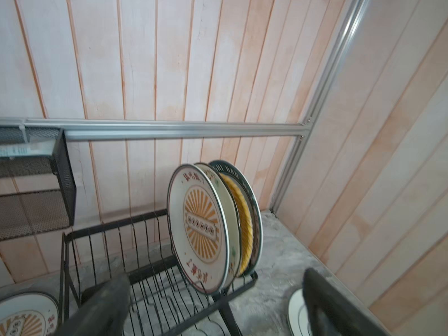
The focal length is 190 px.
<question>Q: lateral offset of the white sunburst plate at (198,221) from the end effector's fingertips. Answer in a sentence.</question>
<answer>The left/right gap between the gripper fingers and the white sunburst plate at (198,221) measures 26 mm to the left.</answer>
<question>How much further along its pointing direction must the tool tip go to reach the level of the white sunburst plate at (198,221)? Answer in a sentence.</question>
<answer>In the gripper's forward direction, the gap from the tips to the white sunburst plate at (198,221) measures 197 mm.</answer>
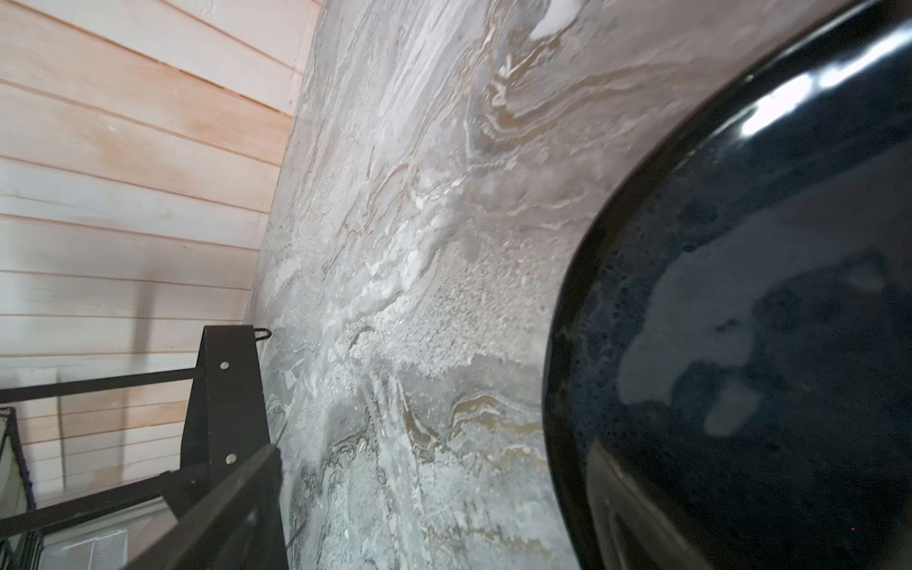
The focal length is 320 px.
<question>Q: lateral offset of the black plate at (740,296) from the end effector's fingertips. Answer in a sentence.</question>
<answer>The left/right gap between the gripper fingers and the black plate at (740,296) measures 80 mm to the right.</answer>
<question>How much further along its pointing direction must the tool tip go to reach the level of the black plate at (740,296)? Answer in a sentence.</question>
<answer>In the gripper's forward direction, the gap from the tips to the black plate at (740,296) measures 9 mm.</answer>
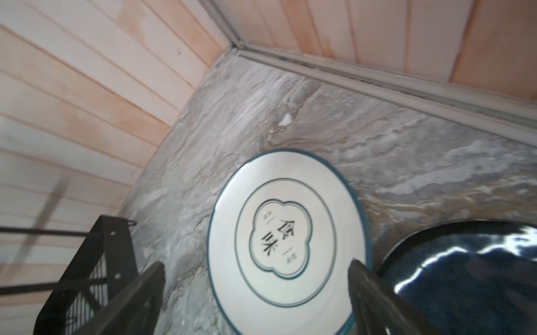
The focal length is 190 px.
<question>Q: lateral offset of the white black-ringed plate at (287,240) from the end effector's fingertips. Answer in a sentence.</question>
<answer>The left/right gap between the gripper fingers and the white black-ringed plate at (287,240) measures 40 mm to the right.</answer>
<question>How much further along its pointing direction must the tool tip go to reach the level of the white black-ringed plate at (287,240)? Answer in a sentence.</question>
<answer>In the gripper's forward direction, the gap from the tips to the white black-ringed plate at (287,240) measures 97 mm.</answer>
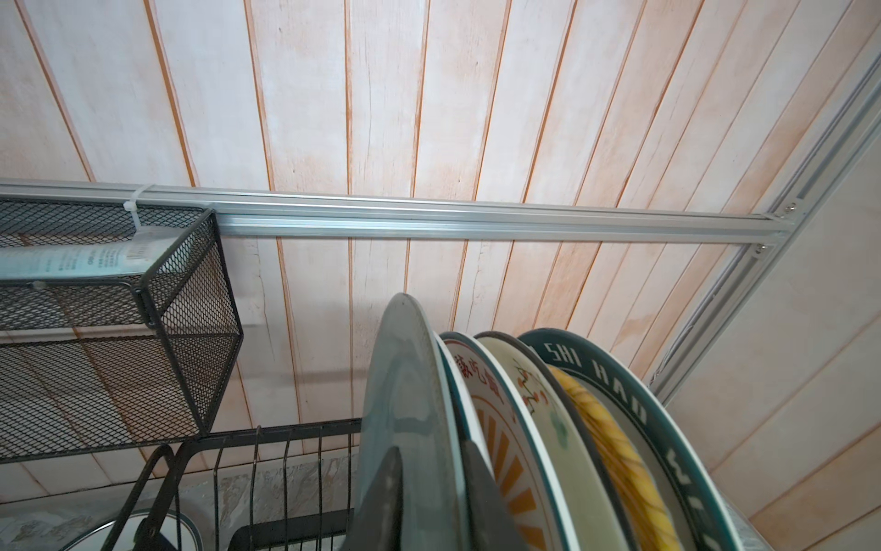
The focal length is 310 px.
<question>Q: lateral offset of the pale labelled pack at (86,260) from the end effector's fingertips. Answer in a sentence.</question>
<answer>The left/right gap between the gripper fingers and the pale labelled pack at (86,260) measures 218 mm to the left.</answer>
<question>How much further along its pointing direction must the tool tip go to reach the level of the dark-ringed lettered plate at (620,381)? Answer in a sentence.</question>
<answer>In the gripper's forward direction, the gap from the tips to the dark-ringed lettered plate at (620,381) measures 49 mm.</answer>
